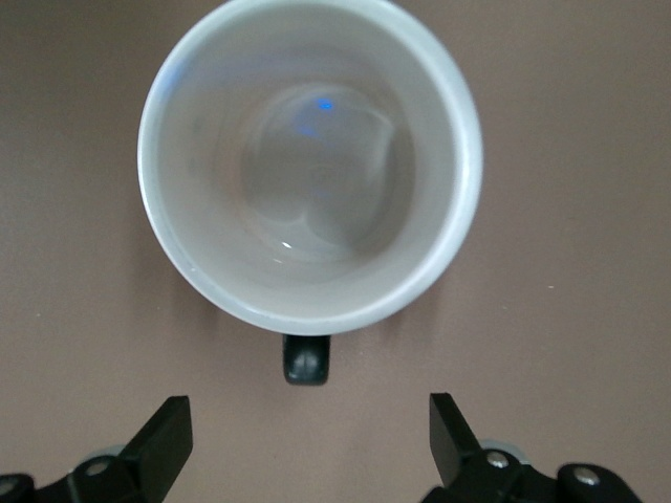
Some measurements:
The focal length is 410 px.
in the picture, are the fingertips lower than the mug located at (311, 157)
yes
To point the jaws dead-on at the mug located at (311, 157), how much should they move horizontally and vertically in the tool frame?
1 millimetre to the left, then 101 millimetres up
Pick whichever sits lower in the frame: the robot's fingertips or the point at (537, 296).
the robot's fingertips
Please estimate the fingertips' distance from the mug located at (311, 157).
111 millimetres
